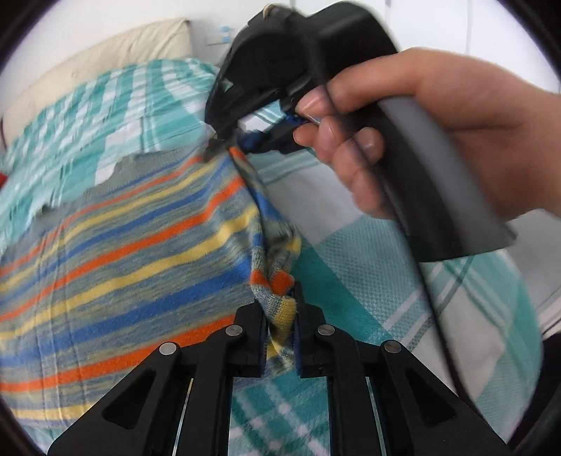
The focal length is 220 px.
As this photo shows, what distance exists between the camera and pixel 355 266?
0.146 metres

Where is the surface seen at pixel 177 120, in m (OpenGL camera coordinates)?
(-0.183, 0.205, -0.327)

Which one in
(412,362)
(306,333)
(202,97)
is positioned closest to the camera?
(412,362)

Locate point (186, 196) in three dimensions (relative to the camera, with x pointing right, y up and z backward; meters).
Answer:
(-0.081, 0.032, -0.179)

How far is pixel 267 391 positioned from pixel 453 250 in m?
0.113

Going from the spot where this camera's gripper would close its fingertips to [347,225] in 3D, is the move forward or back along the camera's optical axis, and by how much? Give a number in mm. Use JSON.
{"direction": "forward", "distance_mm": 37}

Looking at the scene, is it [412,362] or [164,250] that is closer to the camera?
[412,362]

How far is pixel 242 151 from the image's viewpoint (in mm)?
192

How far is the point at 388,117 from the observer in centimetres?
7.9

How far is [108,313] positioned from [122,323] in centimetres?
1.5

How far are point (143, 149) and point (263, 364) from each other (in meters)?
0.321

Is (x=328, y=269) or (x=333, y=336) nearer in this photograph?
(x=333, y=336)

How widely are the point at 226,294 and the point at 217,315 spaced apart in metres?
0.013

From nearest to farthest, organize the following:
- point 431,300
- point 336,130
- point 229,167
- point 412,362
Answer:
point 412,362 < point 336,130 < point 431,300 < point 229,167

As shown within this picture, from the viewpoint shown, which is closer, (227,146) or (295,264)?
(295,264)

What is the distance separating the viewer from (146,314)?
0.357ft

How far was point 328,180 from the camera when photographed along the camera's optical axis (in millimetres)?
200

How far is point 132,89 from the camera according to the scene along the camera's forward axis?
72.2cm

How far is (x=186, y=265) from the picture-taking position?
0.437 ft

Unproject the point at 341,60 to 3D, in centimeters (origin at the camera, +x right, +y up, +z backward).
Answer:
(3.0, 8.2, -7.5)

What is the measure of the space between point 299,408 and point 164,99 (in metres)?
0.782

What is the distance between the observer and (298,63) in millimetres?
88

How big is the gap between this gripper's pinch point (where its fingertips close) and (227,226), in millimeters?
54

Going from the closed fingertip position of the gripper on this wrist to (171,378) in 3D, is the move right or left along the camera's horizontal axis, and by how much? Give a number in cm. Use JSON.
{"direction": "left", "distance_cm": 3.4}

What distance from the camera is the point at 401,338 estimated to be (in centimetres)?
11.2

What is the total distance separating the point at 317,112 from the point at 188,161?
16.5 cm

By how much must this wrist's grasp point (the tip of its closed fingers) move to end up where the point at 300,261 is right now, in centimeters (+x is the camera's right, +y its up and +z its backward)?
(1.6, 1.5, -1.8)
